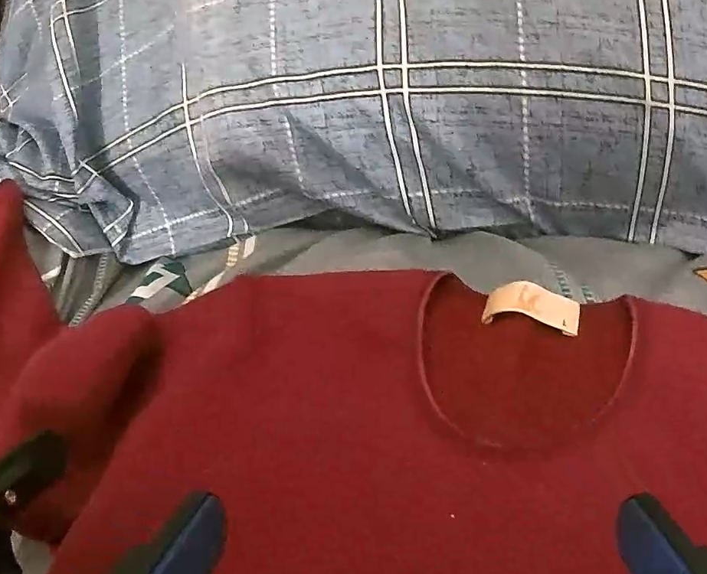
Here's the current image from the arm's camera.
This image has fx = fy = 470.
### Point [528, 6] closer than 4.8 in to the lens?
no

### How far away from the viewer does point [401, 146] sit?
It's about 11.0 in away.

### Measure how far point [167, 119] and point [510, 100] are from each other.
About 9.5 in.

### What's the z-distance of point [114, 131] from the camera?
Somewhere near 13.7 in.

